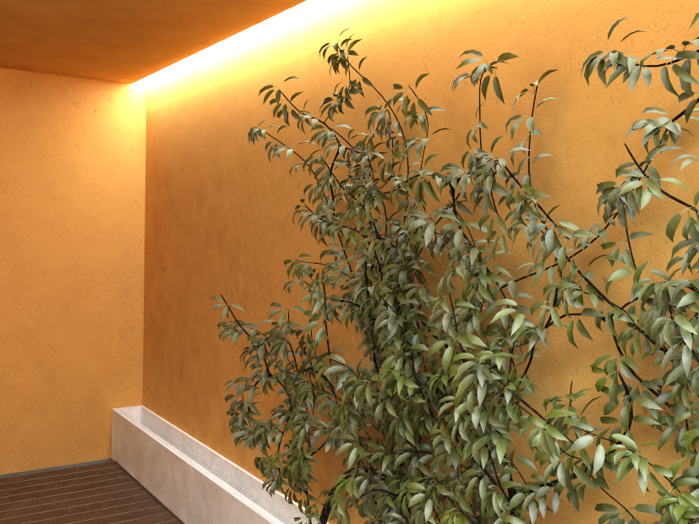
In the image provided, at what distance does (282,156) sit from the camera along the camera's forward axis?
4.14 meters

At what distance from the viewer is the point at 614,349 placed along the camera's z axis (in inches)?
94.0

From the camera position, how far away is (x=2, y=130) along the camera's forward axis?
5.41 metres

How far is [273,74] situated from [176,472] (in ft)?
8.47

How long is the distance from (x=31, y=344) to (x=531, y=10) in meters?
4.49

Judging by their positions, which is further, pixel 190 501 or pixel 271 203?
pixel 190 501

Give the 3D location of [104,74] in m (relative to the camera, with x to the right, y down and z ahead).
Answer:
(-1.85, -1.41, 5.57)

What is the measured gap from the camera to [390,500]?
2746 millimetres

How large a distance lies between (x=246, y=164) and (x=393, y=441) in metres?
2.12

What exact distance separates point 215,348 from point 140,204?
171cm

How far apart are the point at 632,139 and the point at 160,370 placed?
4329mm

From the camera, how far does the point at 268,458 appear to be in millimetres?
3360

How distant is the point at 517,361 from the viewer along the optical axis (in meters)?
2.72

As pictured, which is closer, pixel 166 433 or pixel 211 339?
pixel 211 339

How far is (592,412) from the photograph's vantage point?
2461 mm

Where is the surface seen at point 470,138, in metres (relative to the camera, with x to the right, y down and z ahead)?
(0.47, -0.48, 2.91)

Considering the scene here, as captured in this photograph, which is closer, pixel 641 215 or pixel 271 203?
pixel 641 215

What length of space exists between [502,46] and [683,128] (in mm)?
867

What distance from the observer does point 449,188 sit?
3.02m

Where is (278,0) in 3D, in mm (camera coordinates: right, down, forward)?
(-352, -1296, 3681)

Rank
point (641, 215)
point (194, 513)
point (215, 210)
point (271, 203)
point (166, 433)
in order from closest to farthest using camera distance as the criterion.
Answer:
point (641, 215) < point (271, 203) < point (194, 513) < point (215, 210) < point (166, 433)

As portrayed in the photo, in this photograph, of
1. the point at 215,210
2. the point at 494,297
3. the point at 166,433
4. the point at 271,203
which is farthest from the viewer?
the point at 166,433

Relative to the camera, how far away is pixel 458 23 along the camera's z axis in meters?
2.96
